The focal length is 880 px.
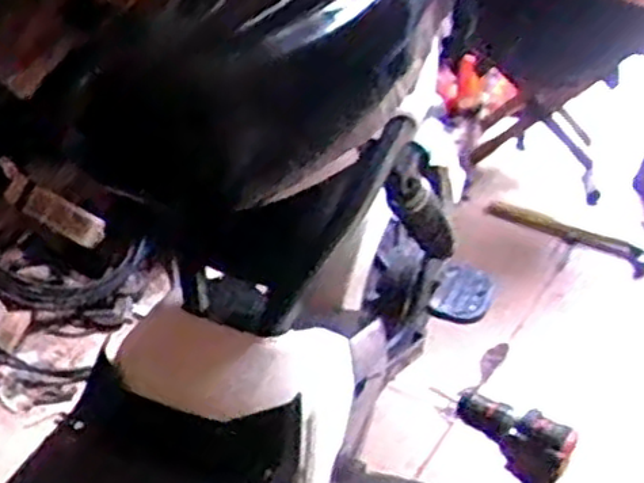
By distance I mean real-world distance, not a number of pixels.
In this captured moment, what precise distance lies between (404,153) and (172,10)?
623 millimetres

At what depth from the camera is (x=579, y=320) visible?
1604 mm

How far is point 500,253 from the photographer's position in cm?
165.3

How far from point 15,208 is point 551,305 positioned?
99.0 cm

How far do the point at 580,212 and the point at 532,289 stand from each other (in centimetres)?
45.9

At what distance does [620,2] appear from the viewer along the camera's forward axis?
63.55 inches

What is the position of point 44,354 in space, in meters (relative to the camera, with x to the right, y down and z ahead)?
(-0.465, 0.189, 1.479)

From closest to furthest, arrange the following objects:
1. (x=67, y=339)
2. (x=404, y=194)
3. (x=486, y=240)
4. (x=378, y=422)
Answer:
(x=404, y=194) < (x=378, y=422) < (x=67, y=339) < (x=486, y=240)

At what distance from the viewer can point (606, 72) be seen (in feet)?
6.114

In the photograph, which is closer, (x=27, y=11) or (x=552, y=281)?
(x=27, y=11)

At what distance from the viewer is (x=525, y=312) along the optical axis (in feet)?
5.141

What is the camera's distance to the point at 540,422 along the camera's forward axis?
100.4 cm

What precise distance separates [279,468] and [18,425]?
712 millimetres

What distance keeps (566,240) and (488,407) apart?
85.2cm

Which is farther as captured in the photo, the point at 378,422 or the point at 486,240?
the point at 486,240

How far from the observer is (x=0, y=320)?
1501mm

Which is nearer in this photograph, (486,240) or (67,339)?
(67,339)

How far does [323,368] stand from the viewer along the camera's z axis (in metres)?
0.842

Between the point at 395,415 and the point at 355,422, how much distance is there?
35.5 centimetres

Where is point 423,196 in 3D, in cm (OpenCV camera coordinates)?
(10.7, -4.8, 92.3)

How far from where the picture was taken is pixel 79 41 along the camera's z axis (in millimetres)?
1488

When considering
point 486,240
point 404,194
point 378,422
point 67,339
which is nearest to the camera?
point 404,194

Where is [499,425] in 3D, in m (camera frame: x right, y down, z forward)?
(0.207, 0.214, 1.022)
